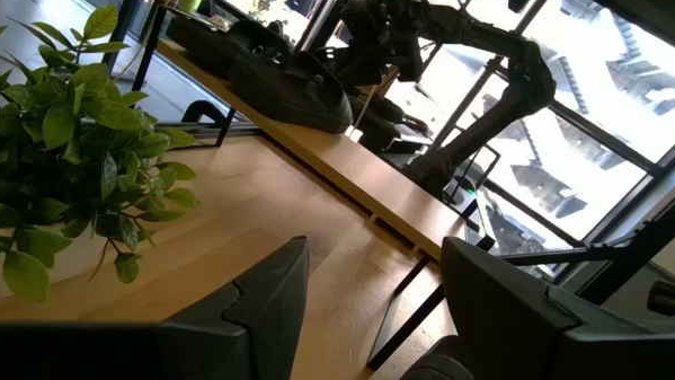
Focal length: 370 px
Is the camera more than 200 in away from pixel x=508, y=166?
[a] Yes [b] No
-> [b] No
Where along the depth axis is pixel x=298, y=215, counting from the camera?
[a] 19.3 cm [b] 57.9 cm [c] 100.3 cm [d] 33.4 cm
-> [b] 57.9 cm
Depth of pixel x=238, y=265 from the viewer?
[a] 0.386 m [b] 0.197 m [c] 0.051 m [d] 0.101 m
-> [a] 0.386 m
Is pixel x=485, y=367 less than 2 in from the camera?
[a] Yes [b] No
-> [b] No
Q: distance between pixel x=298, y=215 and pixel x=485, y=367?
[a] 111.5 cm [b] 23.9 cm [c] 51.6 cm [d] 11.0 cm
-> [c] 51.6 cm
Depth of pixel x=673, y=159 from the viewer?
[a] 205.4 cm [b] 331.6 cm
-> [a] 205.4 cm
